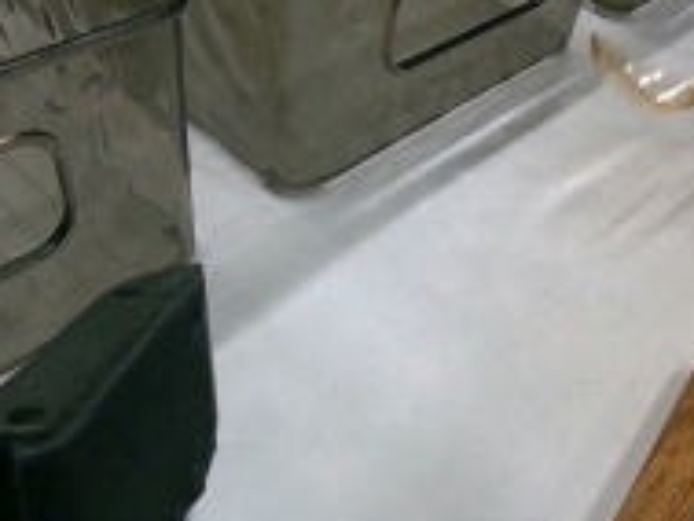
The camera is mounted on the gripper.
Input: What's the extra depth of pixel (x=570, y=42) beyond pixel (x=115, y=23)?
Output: 0.161 meters
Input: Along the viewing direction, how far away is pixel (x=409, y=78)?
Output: 0.239 meters
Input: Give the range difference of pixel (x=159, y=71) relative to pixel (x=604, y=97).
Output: -0.121 meters
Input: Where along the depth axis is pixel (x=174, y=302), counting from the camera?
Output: 0.088 meters
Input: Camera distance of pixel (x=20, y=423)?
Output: 0.069 meters
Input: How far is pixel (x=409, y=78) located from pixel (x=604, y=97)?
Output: 0.092 meters
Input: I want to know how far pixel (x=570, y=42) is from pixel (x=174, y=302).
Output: 0.269 meters
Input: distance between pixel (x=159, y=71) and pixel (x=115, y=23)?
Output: 0.016 meters
